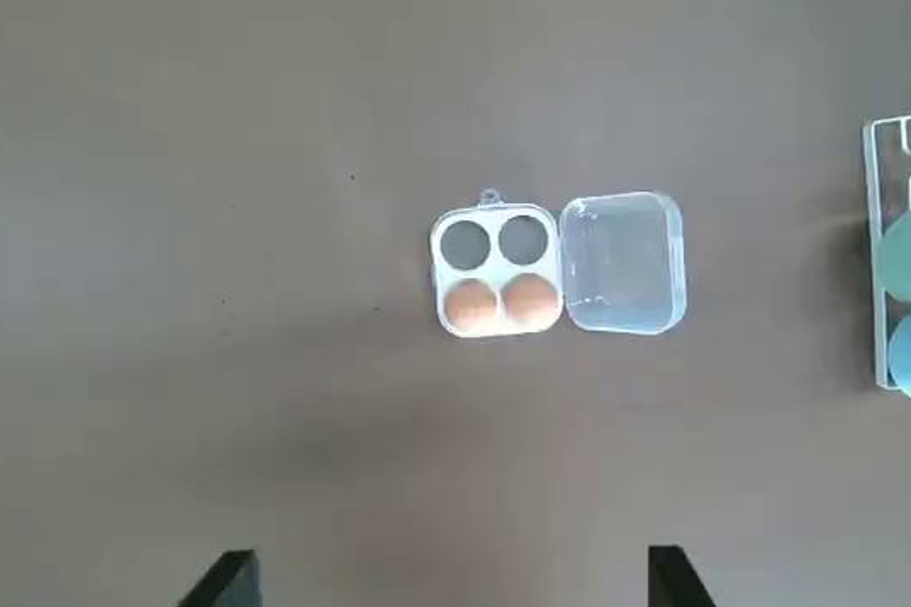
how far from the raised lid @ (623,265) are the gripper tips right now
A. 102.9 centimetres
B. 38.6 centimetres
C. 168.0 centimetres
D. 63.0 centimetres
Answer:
B
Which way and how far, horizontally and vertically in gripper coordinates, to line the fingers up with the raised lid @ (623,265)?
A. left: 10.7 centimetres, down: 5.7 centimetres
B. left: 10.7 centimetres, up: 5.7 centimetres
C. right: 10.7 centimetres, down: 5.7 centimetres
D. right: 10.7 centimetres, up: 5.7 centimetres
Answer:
D
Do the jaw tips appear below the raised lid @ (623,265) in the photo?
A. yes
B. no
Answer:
A
